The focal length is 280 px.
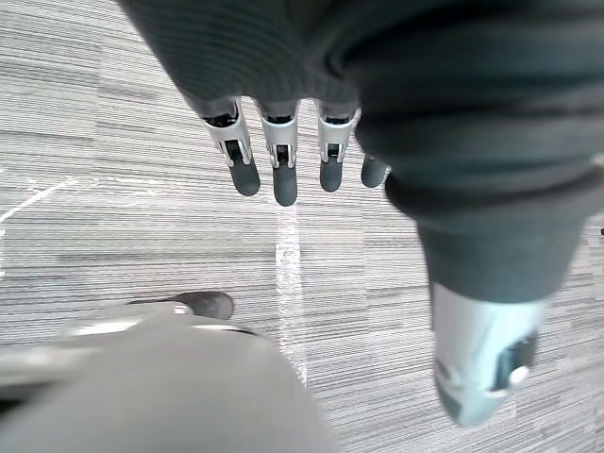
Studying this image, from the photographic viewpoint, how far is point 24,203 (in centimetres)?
45.1

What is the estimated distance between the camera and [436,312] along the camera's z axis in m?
0.075

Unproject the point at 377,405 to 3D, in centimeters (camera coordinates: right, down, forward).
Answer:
(15.2, 39.3, 65.4)

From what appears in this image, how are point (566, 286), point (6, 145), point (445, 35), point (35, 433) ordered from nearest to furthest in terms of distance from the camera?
point (445, 35) < point (35, 433) < point (6, 145) < point (566, 286)

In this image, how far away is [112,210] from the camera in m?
0.493

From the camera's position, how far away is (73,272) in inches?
18.37

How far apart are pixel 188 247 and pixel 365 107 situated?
20.91 inches

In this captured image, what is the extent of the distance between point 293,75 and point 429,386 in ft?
2.713

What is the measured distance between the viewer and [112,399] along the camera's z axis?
0.496ft

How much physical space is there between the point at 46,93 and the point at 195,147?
0.243m

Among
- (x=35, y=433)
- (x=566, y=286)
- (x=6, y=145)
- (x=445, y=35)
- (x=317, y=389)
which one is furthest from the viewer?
(x=566, y=286)

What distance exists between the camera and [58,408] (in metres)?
0.142

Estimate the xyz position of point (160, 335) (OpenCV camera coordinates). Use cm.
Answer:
(-11.2, 7.6, 21.3)

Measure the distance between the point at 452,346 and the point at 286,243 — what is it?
540mm

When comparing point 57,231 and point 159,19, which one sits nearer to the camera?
point 159,19

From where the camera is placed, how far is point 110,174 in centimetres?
49.8

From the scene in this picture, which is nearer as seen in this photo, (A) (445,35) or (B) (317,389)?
(A) (445,35)

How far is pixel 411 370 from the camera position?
699mm

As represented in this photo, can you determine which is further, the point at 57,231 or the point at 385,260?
the point at 385,260

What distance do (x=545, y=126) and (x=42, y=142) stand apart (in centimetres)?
65.0

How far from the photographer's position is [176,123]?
1.782 ft

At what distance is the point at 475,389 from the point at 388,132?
2.64 inches

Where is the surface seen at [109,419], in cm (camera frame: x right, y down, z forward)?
(-10.0, 9.2, 14.0)
